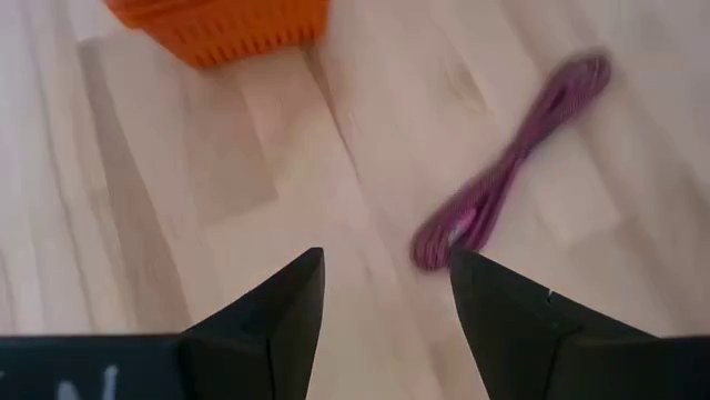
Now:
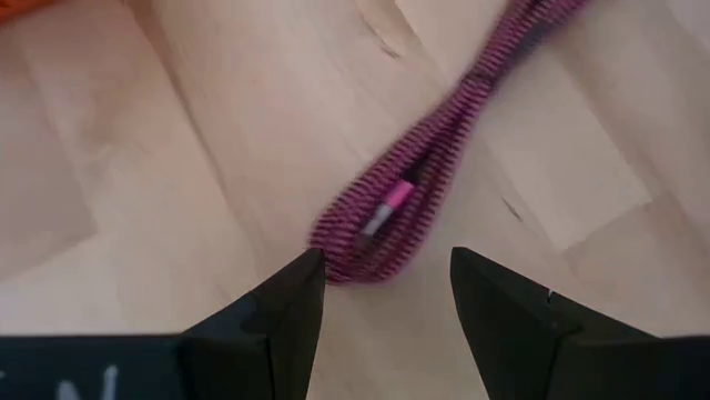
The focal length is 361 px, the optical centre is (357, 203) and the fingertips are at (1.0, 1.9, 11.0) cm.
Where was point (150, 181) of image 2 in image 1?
[314, 174]
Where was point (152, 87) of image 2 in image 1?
[318, 115]
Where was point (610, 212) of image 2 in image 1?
[597, 229]
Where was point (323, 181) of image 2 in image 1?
[426, 192]
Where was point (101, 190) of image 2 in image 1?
[283, 175]
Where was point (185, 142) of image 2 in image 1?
[338, 153]
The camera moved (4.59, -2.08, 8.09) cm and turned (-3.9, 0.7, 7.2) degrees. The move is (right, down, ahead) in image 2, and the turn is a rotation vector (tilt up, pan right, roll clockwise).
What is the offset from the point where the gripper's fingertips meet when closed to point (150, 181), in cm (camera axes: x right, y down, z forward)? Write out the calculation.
Same point in image 1: (314, 174)
Lens distortion: small
Corrected for the turn = (314, 174) rotated by (3.9, -0.7, -7.2) degrees = (304, 155)
Disparity in x = 304 - 150 = 154 px
Pixels from centre = 304 - 357 = -53 px
Depth = (focal length * move right - pixels from centre * move ahead) / disparity = (361 * 4.59 - (-53) * 8.09) / 154 = (1656.99 - (-428.77)) / 154 = 2085.76 / 154 = 13.5 cm
Right of the camera = (x - centre x) * depth / focal length = (150 - 357) * 13.5 / 361 = -7.7 cm
Down from the camera = (y - centre y) * depth / focal length = (181 - 203) * 13.5 / 361 = -0.8 cm
Offset = (right, down, depth) - fingertips = (-7.7, -0.8, 13.5) - (1.0, 1.9, 11.0) = (-8.7, -2.7, 2.5) cm
Is that point where the fingertips would close? no
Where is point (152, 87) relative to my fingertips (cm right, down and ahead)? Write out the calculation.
Same point in image 1: (318, 115)
Lens distortion: small
Corrected for the turn = (318, 115) rotated by (3.9, -0.7, -7.2) degrees = (300, 94)
Disparity in x = 300 - 152 = 148 px
Pixels from centre = 300 - 357 = -57 px
Depth = (focal length * move right - pixels from centre * move ahead) / disparity = (361 * 4.59 - (-57) * 8.09) / 148 = (1656.99 - (-461.13)) / 148 = 2118.12 / 148 = 14.3 cm
Right of the camera = (x - centre x) * depth / focal length = (152 - 357) * 14.3 / 361 = -8.1 cm
Down from the camera = (y - centre y) * depth / focal length = (87 - 203) * 14.3 / 361 = -4.6 cm
Offset = (right, down, depth) - fingertips = (-8.1, -4.6, 14.3) - (1.0, 1.9, 11.0) = (-9.1, -6.5, 3.3) cm
Is that point where the fingertips would close? no
